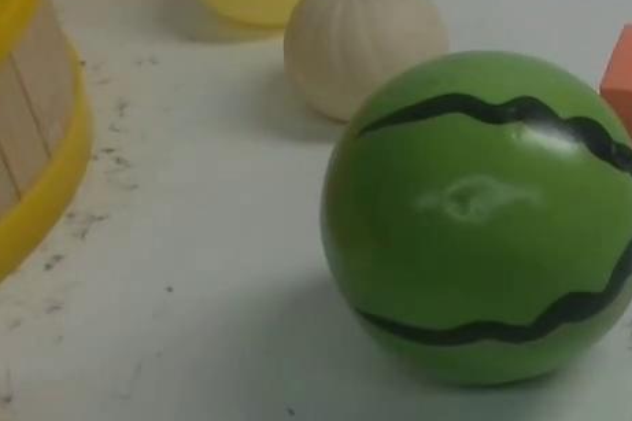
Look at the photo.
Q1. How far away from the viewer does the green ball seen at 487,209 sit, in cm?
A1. Approximately 24.7 cm

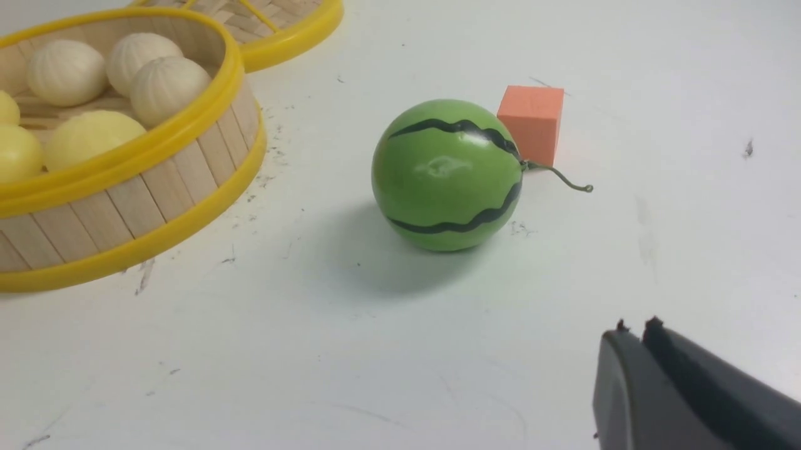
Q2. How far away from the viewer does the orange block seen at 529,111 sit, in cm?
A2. Approximately 31.7 cm

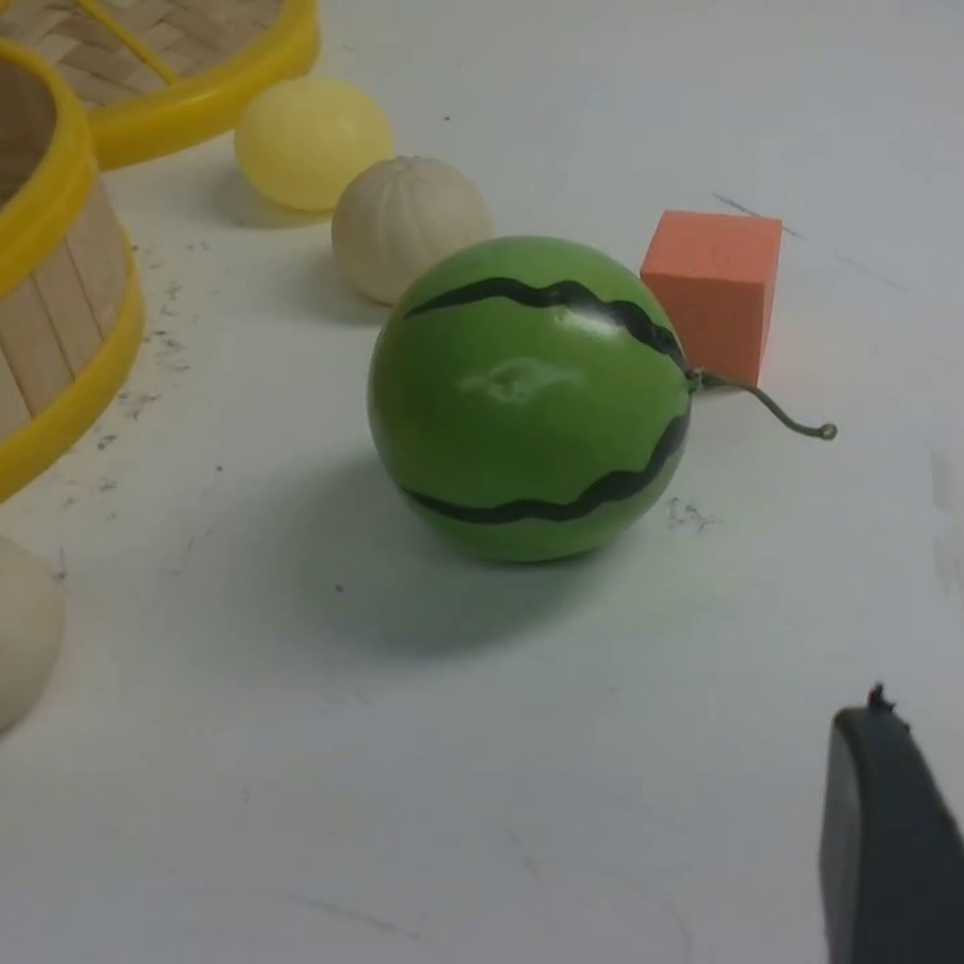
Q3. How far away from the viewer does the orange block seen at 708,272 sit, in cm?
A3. Approximately 31.7 cm

